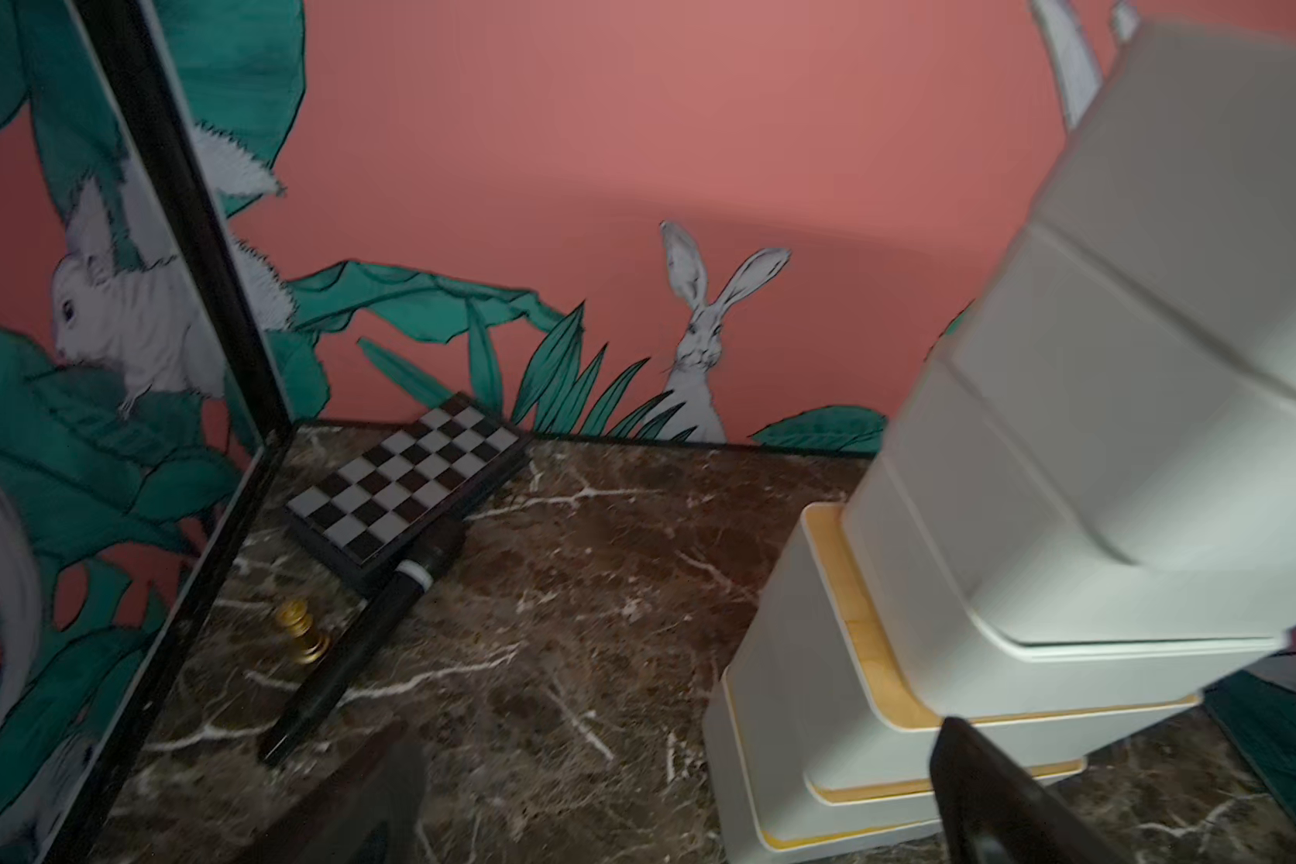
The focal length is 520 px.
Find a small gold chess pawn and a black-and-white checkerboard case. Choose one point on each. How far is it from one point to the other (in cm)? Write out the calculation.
Small gold chess pawn: pixel (310, 641), depth ≈ 46.3 cm
Black-and-white checkerboard case: pixel (429, 473), depth ≈ 59.2 cm
Gap in the image plane ≈ 14.3 cm
Depth gap = 59.2 - 46.3 = 12.9 cm
Distance = √(gap in the image plane² + depth gap²) = √(14.3² + 12.9²) = 19.3 cm
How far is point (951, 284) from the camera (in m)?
0.703
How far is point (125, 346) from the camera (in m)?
0.450
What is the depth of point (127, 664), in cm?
46.3
